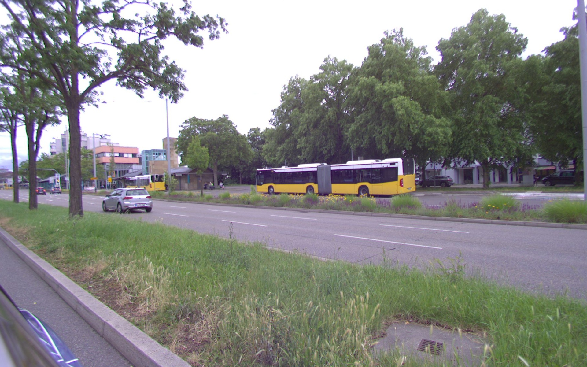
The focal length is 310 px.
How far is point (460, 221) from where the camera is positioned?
1218 centimetres

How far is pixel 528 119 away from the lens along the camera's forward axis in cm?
2539

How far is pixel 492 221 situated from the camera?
37.6 ft

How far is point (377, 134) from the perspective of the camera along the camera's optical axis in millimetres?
27098

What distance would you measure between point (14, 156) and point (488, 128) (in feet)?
123

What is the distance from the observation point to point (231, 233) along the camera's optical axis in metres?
9.55

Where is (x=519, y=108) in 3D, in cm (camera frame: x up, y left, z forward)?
(626, -1995, 2642)

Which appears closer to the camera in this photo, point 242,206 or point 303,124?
point 242,206

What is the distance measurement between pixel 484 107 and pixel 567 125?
6758 millimetres

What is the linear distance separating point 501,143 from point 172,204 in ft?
94.2

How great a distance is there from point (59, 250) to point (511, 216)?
549 inches

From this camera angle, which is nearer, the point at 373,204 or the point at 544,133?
the point at 373,204

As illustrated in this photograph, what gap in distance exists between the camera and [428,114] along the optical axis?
27.2 meters

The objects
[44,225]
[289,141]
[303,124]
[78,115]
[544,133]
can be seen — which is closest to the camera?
[44,225]

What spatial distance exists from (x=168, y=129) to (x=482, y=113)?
31.7 m

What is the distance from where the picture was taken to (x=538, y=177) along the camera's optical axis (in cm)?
3934

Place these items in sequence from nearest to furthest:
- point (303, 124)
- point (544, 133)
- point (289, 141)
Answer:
1. point (544, 133)
2. point (303, 124)
3. point (289, 141)

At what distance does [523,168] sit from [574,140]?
429cm

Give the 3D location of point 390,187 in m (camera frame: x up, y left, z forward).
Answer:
(-0.36, -7.95, 23.80)

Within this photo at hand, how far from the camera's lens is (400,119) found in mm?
24120

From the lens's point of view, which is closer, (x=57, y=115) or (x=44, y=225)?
(x=44, y=225)

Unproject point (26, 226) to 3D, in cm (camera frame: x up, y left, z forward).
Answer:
(-140, 862, 1001)

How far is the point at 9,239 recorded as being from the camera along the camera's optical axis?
8369mm
